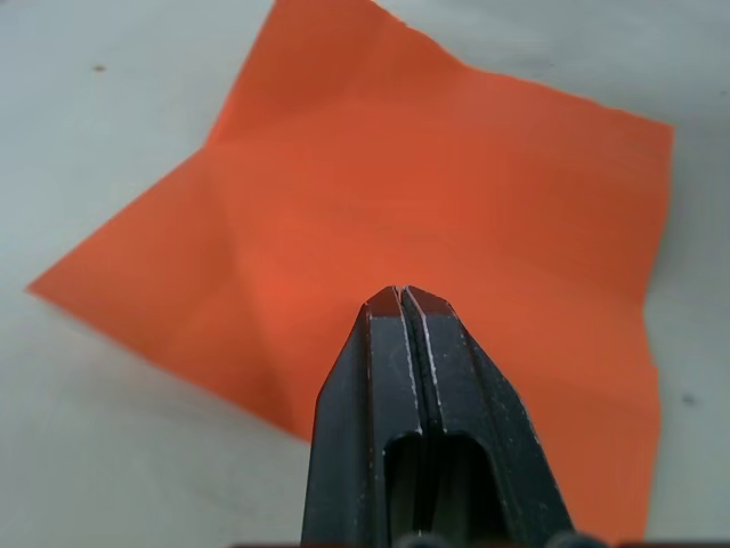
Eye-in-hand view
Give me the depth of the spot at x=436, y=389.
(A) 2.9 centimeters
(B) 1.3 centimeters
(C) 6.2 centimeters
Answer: (C) 6.2 centimeters
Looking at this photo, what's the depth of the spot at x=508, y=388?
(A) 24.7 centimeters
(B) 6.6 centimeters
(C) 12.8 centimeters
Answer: (B) 6.6 centimeters
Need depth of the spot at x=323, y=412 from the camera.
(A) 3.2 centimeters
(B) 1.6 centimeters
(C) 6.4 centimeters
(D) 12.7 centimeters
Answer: (C) 6.4 centimeters
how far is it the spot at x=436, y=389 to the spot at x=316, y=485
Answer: 2.0 centimeters
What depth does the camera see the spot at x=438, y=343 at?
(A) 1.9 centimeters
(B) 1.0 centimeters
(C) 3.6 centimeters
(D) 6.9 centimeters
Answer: (D) 6.9 centimeters
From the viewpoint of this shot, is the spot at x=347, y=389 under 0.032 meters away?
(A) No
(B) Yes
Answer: (A) No
